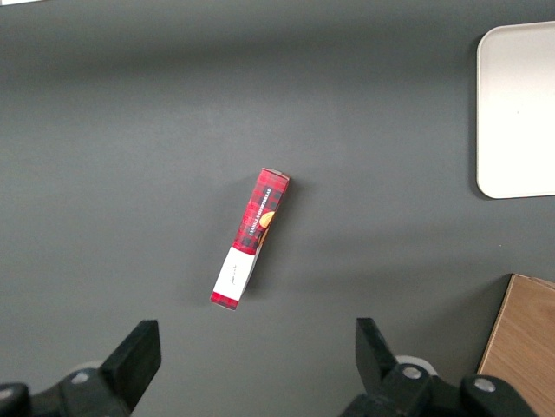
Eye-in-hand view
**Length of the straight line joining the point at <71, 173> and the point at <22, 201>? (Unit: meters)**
0.101 metres

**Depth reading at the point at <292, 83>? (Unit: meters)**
0.538 metres

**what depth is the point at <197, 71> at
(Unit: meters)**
0.541 metres

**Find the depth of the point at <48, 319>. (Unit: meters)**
0.605 metres

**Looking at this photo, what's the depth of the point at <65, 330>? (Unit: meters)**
0.608 metres

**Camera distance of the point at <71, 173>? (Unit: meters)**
0.569 metres

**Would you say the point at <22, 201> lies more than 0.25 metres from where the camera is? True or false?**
true

